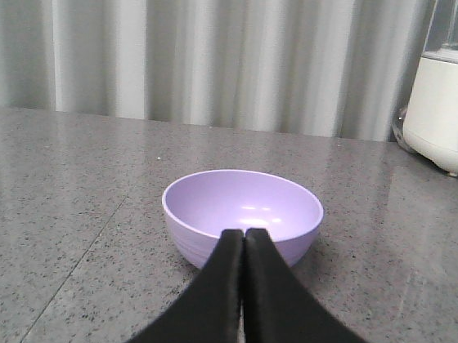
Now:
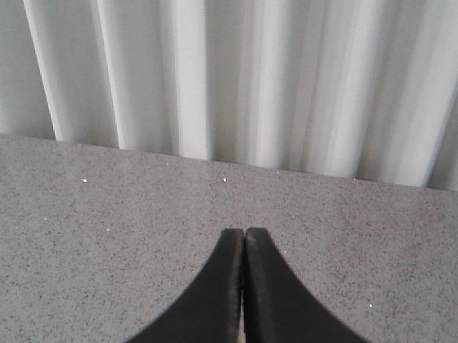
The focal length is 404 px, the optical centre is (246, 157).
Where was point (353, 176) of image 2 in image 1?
[276, 131]
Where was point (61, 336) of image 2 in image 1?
[1, 198]
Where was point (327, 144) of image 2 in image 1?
[252, 104]
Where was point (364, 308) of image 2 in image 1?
hidden
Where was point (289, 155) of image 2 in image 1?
[220, 115]
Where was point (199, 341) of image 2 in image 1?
on the gripper
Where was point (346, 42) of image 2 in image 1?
[263, 9]
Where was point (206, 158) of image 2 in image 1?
[143, 119]
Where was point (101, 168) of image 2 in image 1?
[38, 122]
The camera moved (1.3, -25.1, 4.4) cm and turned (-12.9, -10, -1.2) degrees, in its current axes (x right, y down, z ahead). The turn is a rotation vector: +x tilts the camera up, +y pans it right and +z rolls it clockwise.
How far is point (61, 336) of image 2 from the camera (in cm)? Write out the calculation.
In image 1: (1, 198)
Lens distortion: small
Corrected for the turn = (1, 198) rotated by (12.9, 10, 1.2) degrees = (89, 103)
Parallax in y = 103 − 336 = -233 px
Pixels from centre = 103 − 157 = -54 px
Depth = (focal length × move down − pixels from centre × move ahead) / parallax = (404 × (-25.1) − (-54) × 4.4) / (-233) = (-10140.4 − (-237.6)) / (-233) = -9902.8 / (-233) = 42.5 cm
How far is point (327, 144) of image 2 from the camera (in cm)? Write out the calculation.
In image 1: (252, 104)
Lens distortion: small
Corrected for the turn = (252, 104) rotated by (12.9, 10, 1.2) degrees = (328, 6)
Parallax in y = 6 − 144 = -138 px
Pixels from centre = 6 − 157 = -151 px
Depth = (focal length × move down − pixels from centre × move ahead) / parallax = (404 × (-25.1) − (-151) × 4.4) / (-138) = (-10140.4 − (-664.4)) / (-138) = -9476 / (-138) = 68.7 cm
